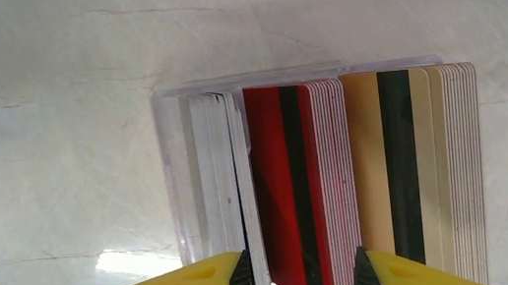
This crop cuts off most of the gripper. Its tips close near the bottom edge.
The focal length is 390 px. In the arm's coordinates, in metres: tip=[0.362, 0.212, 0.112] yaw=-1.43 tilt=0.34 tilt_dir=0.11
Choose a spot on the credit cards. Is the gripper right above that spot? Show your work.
Credit cards: pixel (300, 185)
Spot straight below the gripper: (299, 217)
Gap right in the picture ≈ 0.001 m
Gap up in the picture ≈ 0.011 m
Picture right, in the arm's axes = (cos(yaw), sin(yaw)) = (cos(-1.43), sin(-1.43)) = (0.140, -0.990)
Picture up, in the arm's axes = (-sin(yaw), cos(yaw)) = (0.990, 0.140)
Move = gap right × picture right + gap up × picture up = 0.001 × (0.140, -0.990) + 0.011 × (0.990, 0.140) = (0.011, 0.001) m
Target = tip + move = (0.362, 0.212) + (0.011, 0.001) = (0.373, 0.213) m
Length of the move = √(0.011² + 0.001²) = 0.011 m
Lined up (within 0.02 m)? 0.011 < 0.02, so yes
